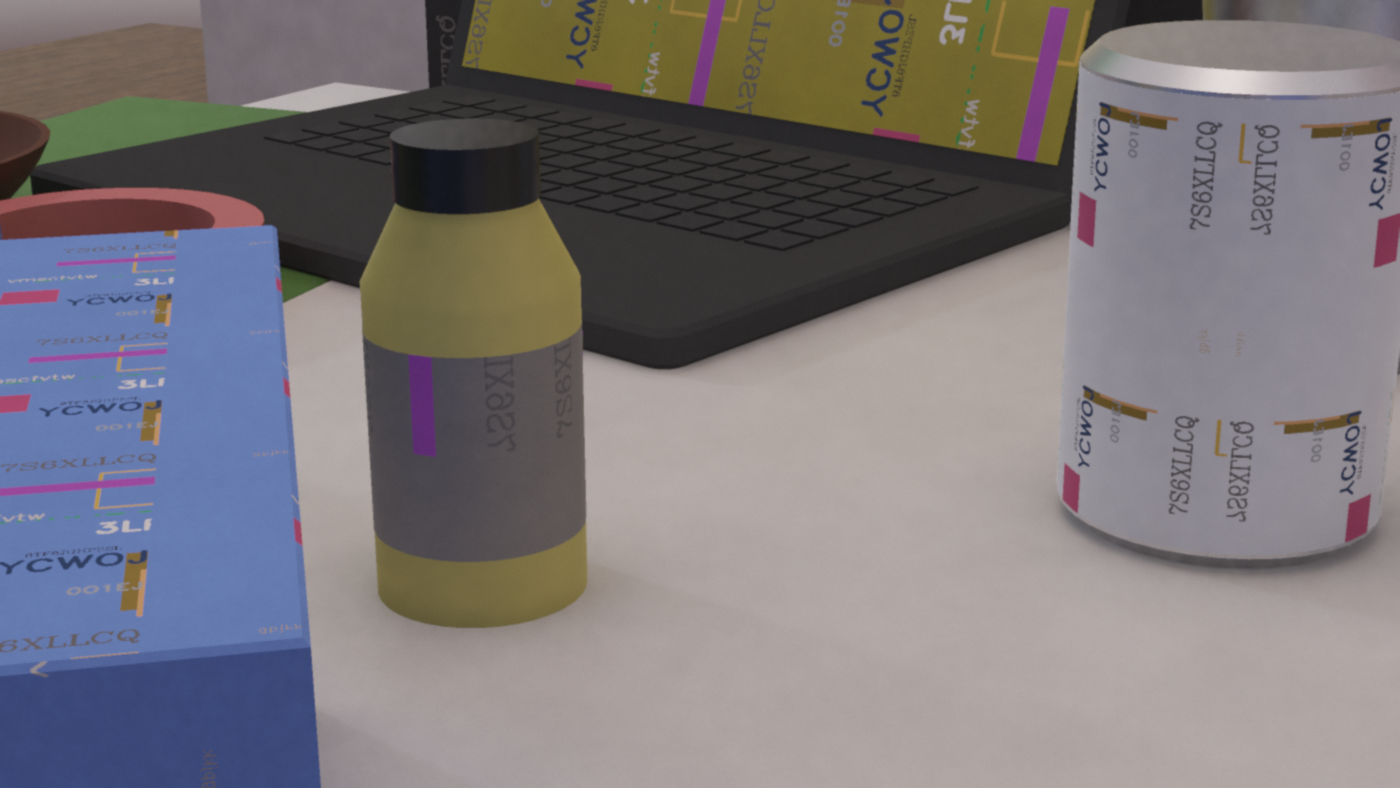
Q1. Estimate, in the real 3D scene, the distance from the spot at (201, 125) to the laptop at (698, 152).
A1. 9.6 inches

Q2. Tell me how far it is between the spot at (744, 245) and the spot at (342, 526).
A2. 8.9 inches

Q3. Tell me how far into the scene the laptop at (698, 152) sits, measured from the camera.
A3. 31.7 inches

Q4. How far do you reckon the bottle at (474, 384) is from the can at (1232, 290)?
A4. 6.3 inches

Q5. Would you say the spot at (176, 718) is behind the can at (1232, 290), depth-wise, from the camera's view? Return a boolean.
A5. false

Q6. Say the depth of the spot at (201, 125).
A6. 36.1 inches

Q7. Depth-wise, the spot at (744, 245) or the bottle at (474, 384): which comes first?
A7. the bottle at (474, 384)

